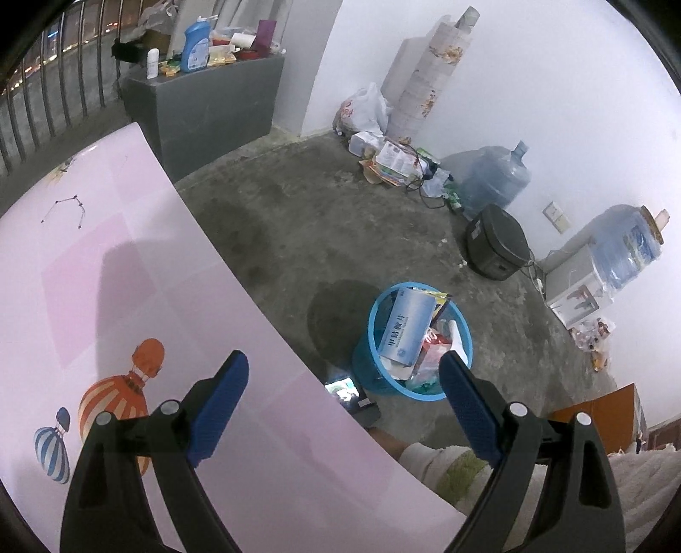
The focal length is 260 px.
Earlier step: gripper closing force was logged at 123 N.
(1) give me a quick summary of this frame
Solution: A gripper is over a pale pink surface, with a blue bin full of trash on a grey floor beyond it and water jugs, bags and clutter along a white wall.
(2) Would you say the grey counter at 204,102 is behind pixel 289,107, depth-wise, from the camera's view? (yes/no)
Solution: No.
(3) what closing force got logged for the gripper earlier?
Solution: 123 N
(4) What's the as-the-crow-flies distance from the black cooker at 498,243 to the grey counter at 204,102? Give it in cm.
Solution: Roughly 112.7cm in a straight line.
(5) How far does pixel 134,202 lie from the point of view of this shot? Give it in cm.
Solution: Maybe 16.1cm.
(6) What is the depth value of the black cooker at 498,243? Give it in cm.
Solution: Its depth is about 82.0cm.
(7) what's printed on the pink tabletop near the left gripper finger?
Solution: striped hot air balloons
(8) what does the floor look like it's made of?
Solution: bare concrete or cement
